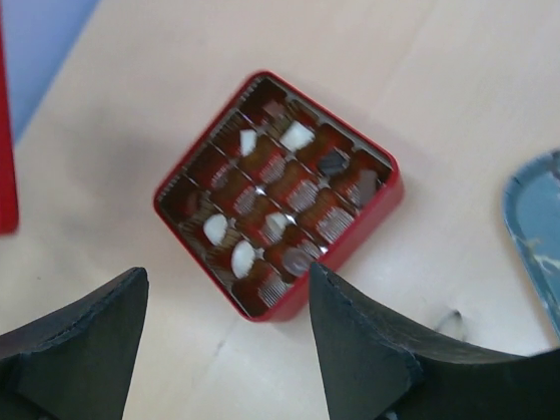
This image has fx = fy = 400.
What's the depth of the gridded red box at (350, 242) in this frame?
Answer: 33.3 centimetres or so.
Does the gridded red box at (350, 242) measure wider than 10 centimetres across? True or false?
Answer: True
